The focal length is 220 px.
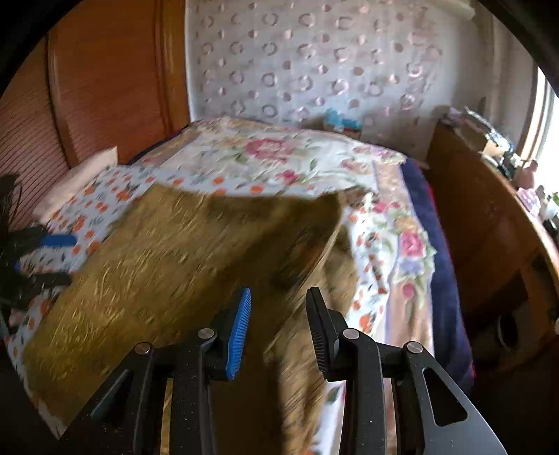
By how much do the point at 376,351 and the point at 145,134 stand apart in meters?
1.38

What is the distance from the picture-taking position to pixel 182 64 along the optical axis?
1.49 metres

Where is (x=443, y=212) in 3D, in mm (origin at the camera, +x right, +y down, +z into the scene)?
(1232, -198, 1294)

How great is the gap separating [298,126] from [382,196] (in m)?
1.38

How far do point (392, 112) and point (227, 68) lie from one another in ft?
5.12

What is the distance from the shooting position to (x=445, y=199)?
1281mm

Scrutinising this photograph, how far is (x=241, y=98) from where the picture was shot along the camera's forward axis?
1752 mm

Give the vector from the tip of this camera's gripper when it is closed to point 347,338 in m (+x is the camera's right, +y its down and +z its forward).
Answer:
(0.024, 0.002, -0.055)

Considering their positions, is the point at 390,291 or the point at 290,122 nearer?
the point at 390,291

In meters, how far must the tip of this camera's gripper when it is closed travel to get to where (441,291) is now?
0.65

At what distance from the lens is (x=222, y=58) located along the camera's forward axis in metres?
1.46

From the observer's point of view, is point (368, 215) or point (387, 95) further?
point (387, 95)

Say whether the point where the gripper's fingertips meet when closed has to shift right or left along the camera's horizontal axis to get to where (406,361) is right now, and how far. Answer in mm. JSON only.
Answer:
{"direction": "right", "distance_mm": 44}

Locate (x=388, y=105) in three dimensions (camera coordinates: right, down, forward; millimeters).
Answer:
(939, -1156, 1461)

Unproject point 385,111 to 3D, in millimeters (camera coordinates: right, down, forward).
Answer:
(924, -1109, 1505)

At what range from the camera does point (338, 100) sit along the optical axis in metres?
1.60

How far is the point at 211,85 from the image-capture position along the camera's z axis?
168.5 cm

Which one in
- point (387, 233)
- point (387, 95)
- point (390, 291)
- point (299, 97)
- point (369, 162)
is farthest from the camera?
point (299, 97)

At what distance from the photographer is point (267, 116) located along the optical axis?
72.84 inches

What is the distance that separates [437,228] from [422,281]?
33.3 centimetres

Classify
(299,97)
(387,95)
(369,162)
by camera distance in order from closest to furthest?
(369,162) < (387,95) < (299,97)

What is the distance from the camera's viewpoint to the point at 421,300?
0.50 meters

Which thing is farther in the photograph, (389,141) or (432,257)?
(389,141)

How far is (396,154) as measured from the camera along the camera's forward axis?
1.15 meters

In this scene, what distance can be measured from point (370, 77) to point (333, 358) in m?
2.03

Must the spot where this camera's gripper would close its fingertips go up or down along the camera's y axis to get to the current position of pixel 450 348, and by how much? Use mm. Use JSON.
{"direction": "down", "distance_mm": 259}
